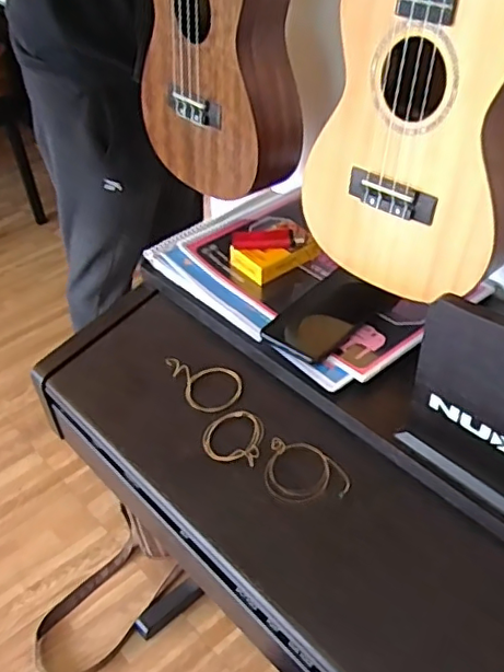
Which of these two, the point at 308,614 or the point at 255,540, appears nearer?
the point at 308,614

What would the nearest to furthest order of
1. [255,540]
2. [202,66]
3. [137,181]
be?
[255,540]
[202,66]
[137,181]

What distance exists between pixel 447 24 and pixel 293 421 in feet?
1.116

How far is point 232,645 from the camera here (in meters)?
1.160

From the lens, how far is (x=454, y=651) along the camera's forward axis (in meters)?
0.426

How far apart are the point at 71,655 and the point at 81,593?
0.140 meters

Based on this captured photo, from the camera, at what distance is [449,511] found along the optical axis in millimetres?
507

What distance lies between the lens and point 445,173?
21.14 inches

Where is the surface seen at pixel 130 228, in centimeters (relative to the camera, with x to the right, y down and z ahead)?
(-25.8, -21.8, 134.3)

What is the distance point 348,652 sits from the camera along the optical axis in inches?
17.66

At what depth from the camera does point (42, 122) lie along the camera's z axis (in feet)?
3.952

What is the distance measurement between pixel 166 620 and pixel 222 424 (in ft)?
2.503

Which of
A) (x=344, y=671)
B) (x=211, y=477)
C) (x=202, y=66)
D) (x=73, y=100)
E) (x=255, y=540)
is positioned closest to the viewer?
(x=344, y=671)

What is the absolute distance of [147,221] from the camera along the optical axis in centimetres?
136.2

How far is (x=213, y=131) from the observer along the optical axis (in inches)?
27.92

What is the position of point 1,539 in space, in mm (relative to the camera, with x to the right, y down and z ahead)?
(-600, 486, 1387)

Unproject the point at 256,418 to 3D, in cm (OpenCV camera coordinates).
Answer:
(0.4, 8.5, 60.7)

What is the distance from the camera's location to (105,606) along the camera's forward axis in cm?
122.5

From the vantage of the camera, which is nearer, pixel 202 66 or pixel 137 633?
pixel 202 66

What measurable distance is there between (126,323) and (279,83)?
0.305 meters

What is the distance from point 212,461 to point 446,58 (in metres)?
0.384

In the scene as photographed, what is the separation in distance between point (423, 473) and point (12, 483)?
4.148 feet

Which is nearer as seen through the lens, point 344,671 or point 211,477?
point 344,671
